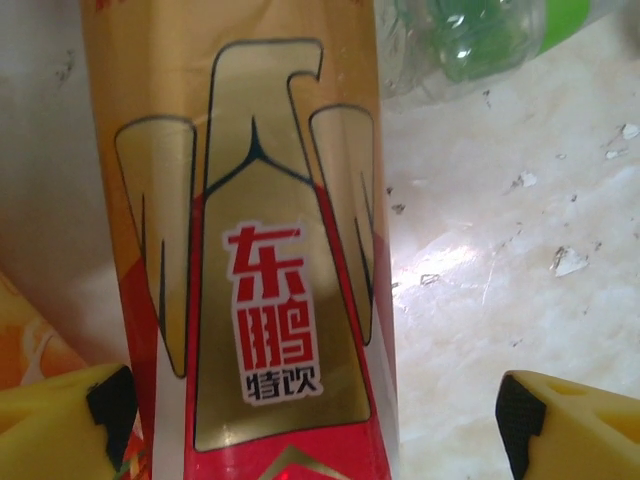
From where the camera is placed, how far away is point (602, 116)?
15.3 cm

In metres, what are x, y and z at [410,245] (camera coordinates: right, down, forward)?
(0.037, 0.001, 0.151)

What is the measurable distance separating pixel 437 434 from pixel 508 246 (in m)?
0.089

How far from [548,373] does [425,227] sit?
0.095 metres

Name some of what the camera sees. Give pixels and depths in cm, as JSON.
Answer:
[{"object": "gold-and-red bottle", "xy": [271, 251], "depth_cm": 7.4}]

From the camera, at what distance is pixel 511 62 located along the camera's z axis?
0.091 metres

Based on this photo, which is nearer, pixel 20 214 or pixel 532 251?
pixel 20 214

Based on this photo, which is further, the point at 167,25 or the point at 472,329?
the point at 472,329

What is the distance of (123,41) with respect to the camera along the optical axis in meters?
0.070

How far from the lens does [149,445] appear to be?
3.35 inches

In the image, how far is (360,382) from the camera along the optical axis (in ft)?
0.277

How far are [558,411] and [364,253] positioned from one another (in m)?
0.046

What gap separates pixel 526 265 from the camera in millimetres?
162

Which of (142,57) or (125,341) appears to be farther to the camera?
(125,341)

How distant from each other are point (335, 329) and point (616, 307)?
0.538ft

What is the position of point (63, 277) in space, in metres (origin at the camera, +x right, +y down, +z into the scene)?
(-0.084, 0.012, 0.131)

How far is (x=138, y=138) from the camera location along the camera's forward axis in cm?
7.2

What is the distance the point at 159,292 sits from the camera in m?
0.076
